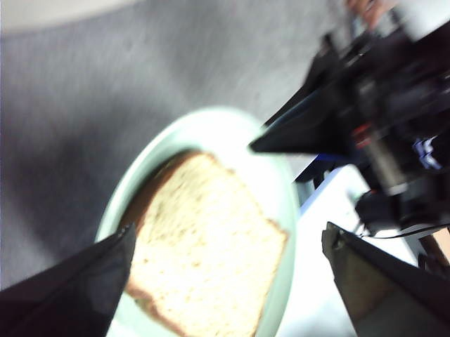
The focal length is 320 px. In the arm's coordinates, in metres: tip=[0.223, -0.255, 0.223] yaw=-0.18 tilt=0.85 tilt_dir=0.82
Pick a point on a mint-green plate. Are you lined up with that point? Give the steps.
Mint-green plate: at (219, 130)
Where the gripper would land, going straight down: (197, 240)
Offset right in the picture ≈ 0.027 m
Offset up in the picture ≈ 0.078 m
Picture right, in the arm's axes = (cos(yaw), sin(yaw)) = (cos(-0.18), sin(-0.18)) = (0.984, -0.179)
Picture up, in the arm's axes = (-sin(yaw), cos(yaw)) = (0.179, 0.984)
Move = offset right · picture right + offset up · picture up = 0.027 · (0.984, -0.179) + 0.078 · (0.179, 0.984) = (0.041, 0.072) m
New position = tip + move = (0.223, -0.255) + (0.041, 0.072) = (0.264, -0.183) m
Length of the move = √(0.041² + 0.072²) = 0.083 m
Lined up (within 0.02 m)? 0.083 ≥ 0.02, so no
